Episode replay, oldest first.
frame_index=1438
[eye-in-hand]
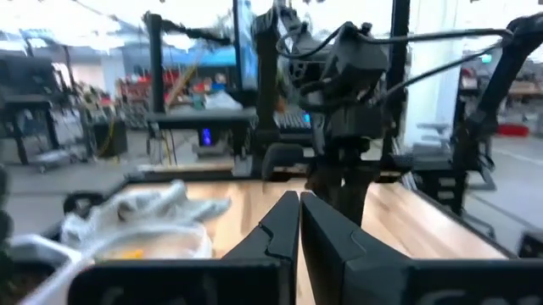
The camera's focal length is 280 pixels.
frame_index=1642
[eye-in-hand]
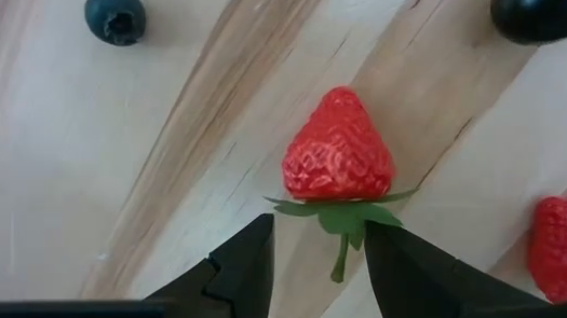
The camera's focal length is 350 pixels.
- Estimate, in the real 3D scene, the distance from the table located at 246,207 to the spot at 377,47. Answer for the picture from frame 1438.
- 452 mm.
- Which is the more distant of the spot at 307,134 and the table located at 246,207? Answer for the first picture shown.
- The spot at 307,134.
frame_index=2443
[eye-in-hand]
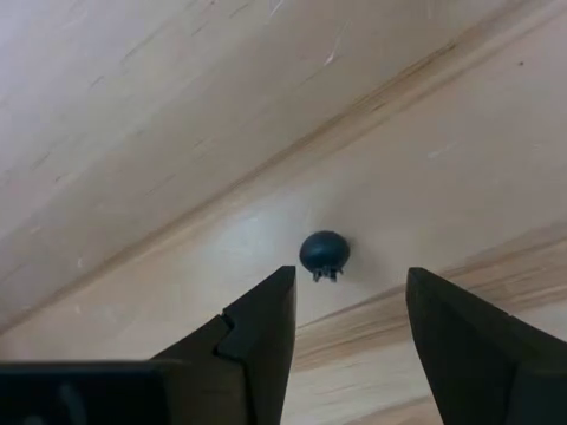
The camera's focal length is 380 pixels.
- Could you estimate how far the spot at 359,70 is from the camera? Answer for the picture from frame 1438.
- 295 mm.
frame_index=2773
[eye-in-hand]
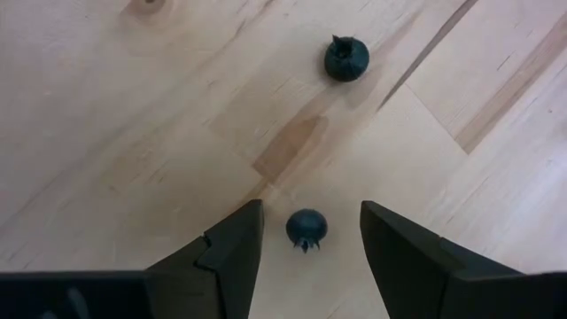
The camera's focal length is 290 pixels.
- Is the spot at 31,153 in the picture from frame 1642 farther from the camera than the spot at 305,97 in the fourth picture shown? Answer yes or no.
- Yes.
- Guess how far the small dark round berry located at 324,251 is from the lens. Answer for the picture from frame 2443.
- 121 mm.
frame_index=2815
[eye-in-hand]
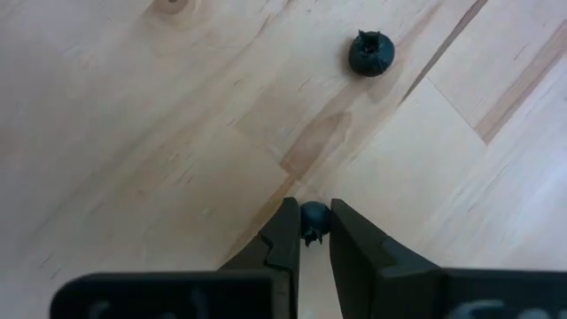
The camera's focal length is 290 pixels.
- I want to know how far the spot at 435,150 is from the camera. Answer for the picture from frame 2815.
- 135 mm.
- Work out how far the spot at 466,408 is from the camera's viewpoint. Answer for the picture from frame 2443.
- 69 mm.
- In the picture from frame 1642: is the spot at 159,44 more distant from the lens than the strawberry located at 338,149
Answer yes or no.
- Yes.
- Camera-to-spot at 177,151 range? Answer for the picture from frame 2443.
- 151 mm.
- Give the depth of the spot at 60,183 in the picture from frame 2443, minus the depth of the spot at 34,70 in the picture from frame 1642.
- 44 mm.
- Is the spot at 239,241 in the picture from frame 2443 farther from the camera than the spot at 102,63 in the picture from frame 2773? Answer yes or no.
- Yes.
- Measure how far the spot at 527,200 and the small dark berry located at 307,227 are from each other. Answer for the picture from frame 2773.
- 104 mm.
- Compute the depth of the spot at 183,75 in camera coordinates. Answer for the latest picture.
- 104 mm.
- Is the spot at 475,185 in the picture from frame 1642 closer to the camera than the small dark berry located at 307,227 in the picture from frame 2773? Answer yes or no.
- No.
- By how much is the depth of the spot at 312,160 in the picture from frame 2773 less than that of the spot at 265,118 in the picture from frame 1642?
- 20 mm.
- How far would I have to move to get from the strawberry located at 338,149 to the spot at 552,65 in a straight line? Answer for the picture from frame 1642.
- 80 mm.
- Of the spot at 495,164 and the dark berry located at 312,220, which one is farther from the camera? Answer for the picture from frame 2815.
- The spot at 495,164.
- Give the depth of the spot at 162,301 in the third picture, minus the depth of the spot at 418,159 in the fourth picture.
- 70 mm.
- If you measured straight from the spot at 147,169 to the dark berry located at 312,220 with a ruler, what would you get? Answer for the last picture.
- 65 mm.
